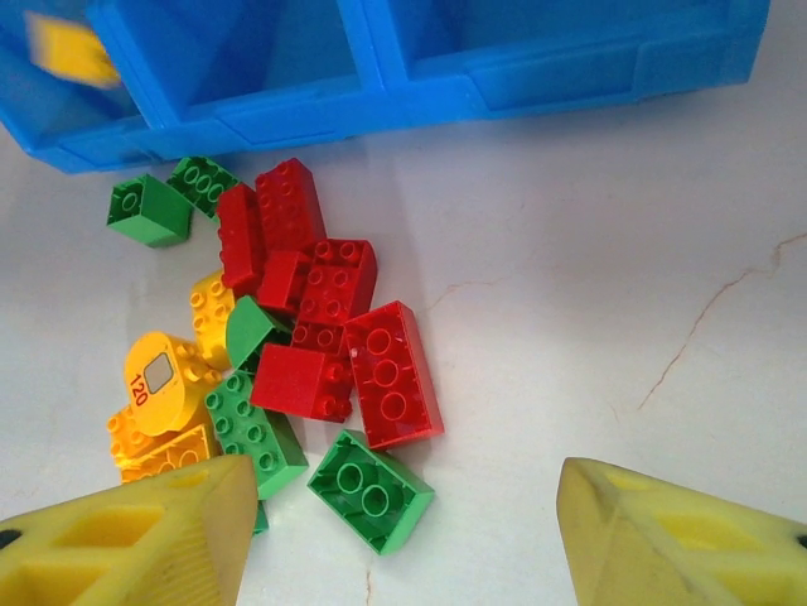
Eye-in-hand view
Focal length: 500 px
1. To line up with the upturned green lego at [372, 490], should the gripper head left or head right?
left
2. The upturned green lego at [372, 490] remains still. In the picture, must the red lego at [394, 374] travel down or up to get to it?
down
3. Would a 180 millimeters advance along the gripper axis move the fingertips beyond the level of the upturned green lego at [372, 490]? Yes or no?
Yes.
